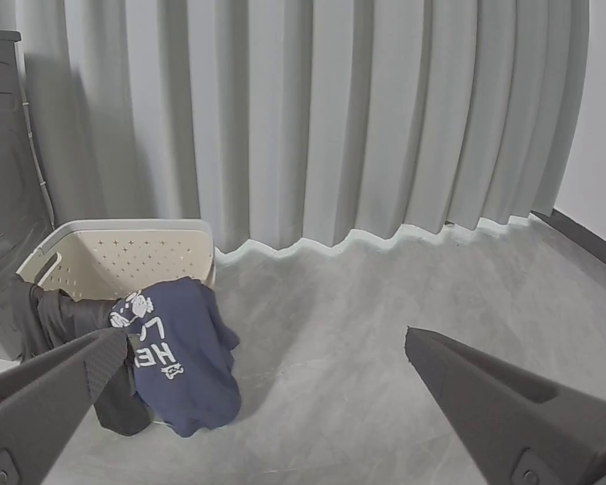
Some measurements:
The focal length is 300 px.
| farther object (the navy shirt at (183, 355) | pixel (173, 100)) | Pixel (173, 100) |
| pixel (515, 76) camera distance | 98.4 cm |
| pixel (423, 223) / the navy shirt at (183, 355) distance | 108.6 cm |
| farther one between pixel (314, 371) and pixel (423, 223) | Pixel (423, 223) |
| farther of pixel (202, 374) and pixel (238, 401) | Pixel (238, 401) |
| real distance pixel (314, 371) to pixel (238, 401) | 22.9 cm |
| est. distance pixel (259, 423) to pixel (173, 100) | 88.3 cm |
